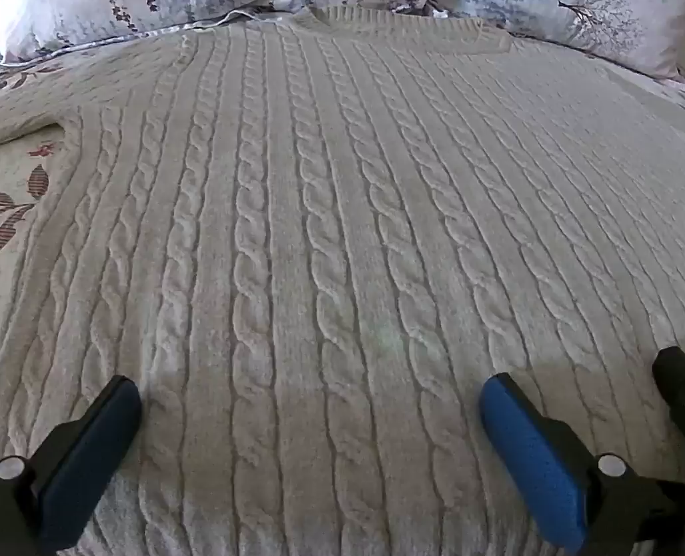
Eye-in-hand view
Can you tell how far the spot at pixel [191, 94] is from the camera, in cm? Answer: 23.7 cm
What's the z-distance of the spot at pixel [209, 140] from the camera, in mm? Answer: 199 mm
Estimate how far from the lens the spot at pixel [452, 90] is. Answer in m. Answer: 0.255 m
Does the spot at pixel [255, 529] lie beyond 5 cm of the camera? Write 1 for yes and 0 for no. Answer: 1
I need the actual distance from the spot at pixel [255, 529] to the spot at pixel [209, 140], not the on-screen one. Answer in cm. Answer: 18.2 cm
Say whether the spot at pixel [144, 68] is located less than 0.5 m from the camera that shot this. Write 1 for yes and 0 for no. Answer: 1
